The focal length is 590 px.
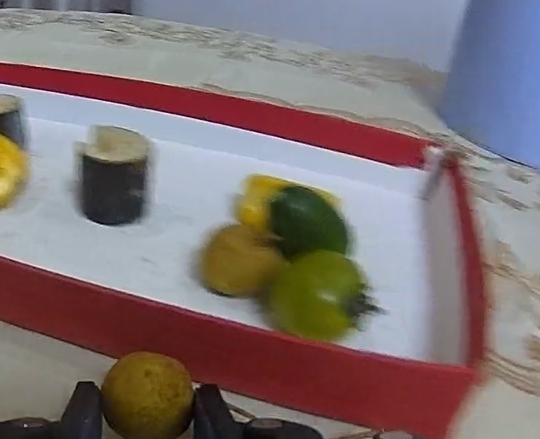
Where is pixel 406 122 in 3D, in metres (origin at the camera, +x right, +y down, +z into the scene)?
(0.112, -0.078, 0.473)

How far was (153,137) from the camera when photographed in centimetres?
35.7

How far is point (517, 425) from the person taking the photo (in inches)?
8.03

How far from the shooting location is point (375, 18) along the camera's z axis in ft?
3.867

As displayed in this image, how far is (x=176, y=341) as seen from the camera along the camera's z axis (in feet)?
0.604

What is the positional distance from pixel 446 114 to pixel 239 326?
393 millimetres

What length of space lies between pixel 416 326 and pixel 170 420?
0.482 ft

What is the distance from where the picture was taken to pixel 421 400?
18.0 cm

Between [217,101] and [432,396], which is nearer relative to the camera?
[432,396]

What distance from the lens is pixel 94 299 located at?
18.0cm

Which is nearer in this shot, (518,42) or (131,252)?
(131,252)

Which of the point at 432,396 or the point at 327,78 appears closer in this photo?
the point at 432,396

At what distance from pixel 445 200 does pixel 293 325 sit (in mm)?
141

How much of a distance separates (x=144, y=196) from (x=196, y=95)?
0.102 m

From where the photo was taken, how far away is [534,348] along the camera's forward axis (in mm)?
248

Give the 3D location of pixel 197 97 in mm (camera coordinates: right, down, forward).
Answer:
(-42, -73, 349)

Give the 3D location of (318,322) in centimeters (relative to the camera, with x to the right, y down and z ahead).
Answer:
(1.8, 3.6, 20.9)

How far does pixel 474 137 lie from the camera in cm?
48.2

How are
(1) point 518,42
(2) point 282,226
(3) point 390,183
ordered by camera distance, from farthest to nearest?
(1) point 518,42
(3) point 390,183
(2) point 282,226

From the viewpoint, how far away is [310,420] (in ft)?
0.622

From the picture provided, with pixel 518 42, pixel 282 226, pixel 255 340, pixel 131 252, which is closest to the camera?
pixel 255 340

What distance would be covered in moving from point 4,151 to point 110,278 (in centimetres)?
8.8

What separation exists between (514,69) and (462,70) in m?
0.055
